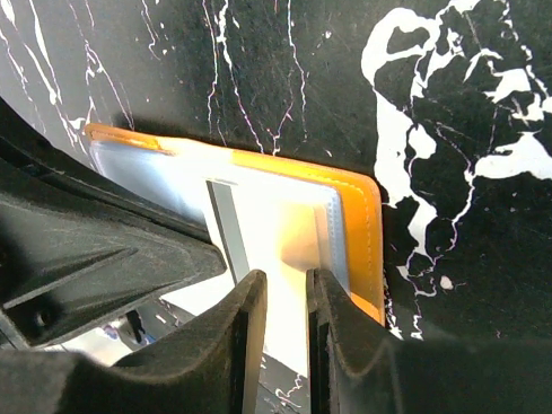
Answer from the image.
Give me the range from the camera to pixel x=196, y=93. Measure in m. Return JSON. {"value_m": 0.162}
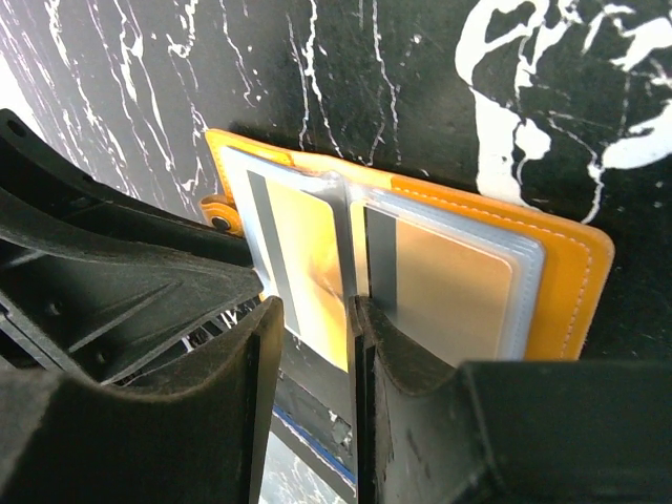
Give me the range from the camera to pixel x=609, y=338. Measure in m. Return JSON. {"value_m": 0.099}
